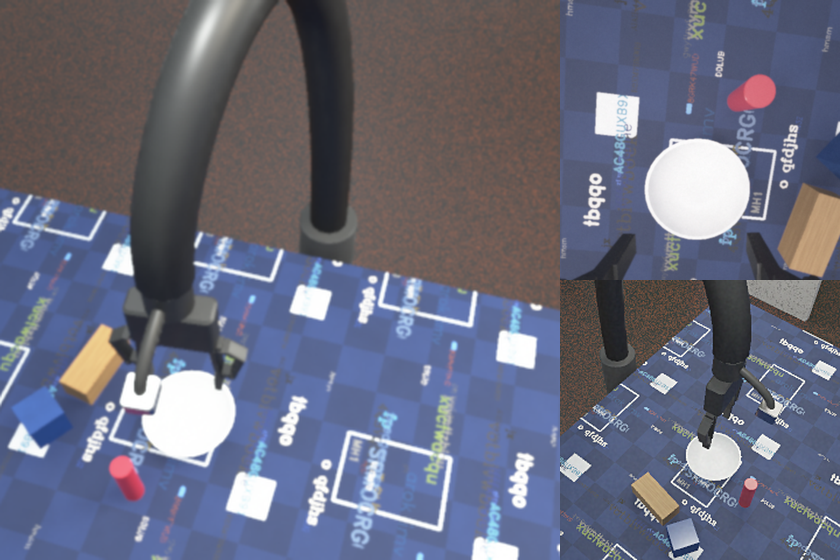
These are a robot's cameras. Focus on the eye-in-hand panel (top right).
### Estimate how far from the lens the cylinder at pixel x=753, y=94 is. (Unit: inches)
Roughly 5.8 inches from the viewpoint.

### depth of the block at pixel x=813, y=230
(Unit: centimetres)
That's 21.3 centimetres.

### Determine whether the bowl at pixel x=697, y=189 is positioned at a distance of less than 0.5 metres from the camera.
Yes

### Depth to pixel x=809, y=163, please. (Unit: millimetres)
Its depth is about 241 millimetres.

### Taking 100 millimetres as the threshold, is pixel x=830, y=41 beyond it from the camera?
Yes

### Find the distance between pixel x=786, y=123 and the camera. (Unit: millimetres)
Approximately 235 millimetres.

